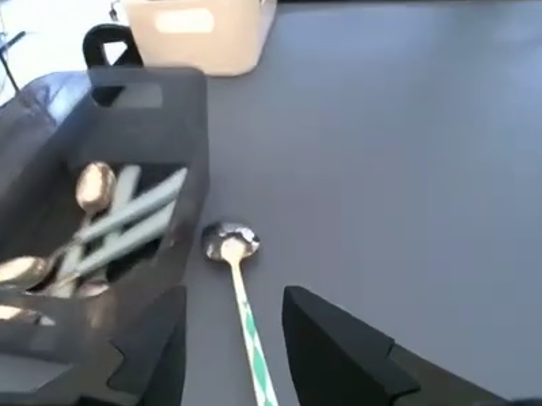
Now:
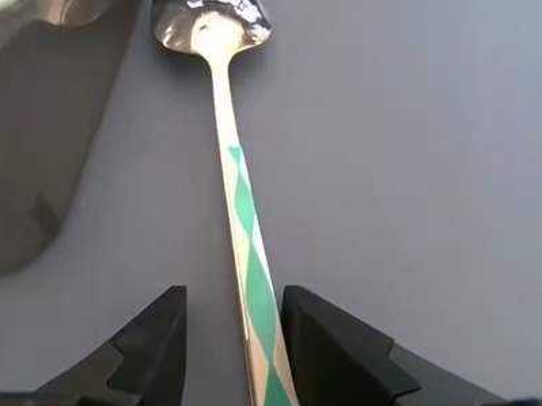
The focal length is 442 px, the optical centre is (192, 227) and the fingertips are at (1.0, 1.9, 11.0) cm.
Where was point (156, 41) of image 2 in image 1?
[204, 255]
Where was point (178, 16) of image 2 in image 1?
[214, 241]
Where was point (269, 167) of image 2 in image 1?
[262, 311]
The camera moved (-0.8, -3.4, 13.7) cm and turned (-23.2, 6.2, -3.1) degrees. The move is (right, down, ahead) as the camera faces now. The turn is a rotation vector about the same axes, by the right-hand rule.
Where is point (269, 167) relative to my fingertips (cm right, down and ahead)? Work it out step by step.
Same point in image 1: (262, 311)
Lens distortion: small
With the camera's turn undone = (262, 311) rotated by (23.2, -6.2, 3.1) degrees = (213, 132)
Disparity in x = 213 - 269 = -56 px
Pixels from centre = 213 - 192 = 21 px
Depth = (focal length * move right - pixels from centre * move ahead) / disparity = (442 * (-0.8) - 21 * 13.7) / (-56) = (-353.6 - 287.7) / (-56) = -641.3 / (-56) = 11.5 cm
Right of the camera = (x - centre x) * depth / focal length = (269 - 192) * 11.5 / 442 = 2.0 cm
Down from the camera = (y - centre y) * depth / focal length = (167 - 227) * 11.5 / 442 = -1.6 cm
Offset = (right, down, depth) - fingertips = (2.0, -1.6, 11.5) - (1.0, 1.9, 11.0) = (1.0, -3.5, 0.5) cm
Between the fingers? no
